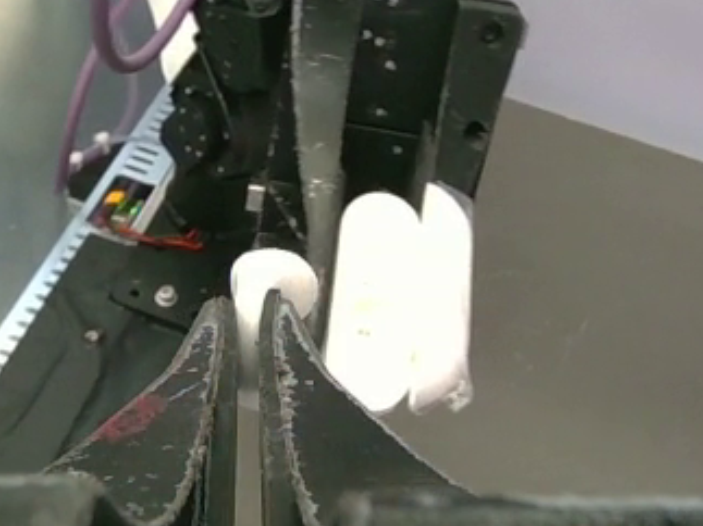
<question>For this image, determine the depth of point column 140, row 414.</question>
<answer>3.7 inches</answer>
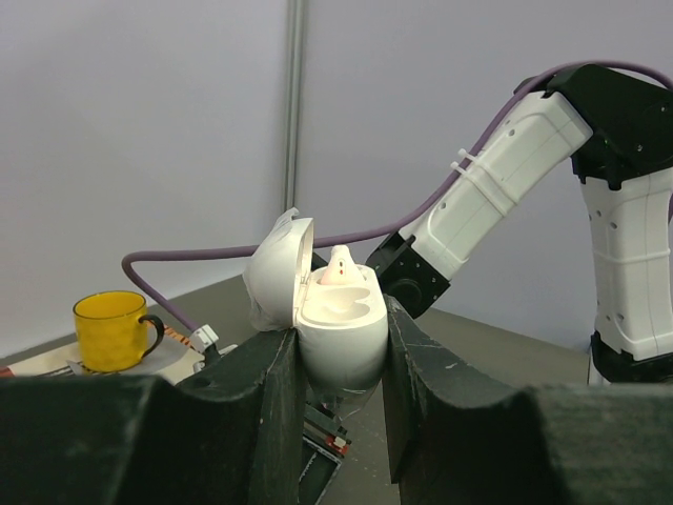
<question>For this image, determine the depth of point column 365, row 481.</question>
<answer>16.6 inches</answer>
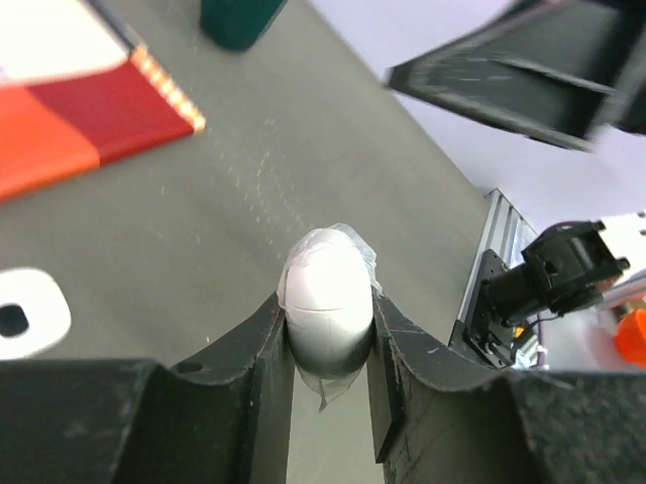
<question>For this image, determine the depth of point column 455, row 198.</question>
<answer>24.8 inches</answer>
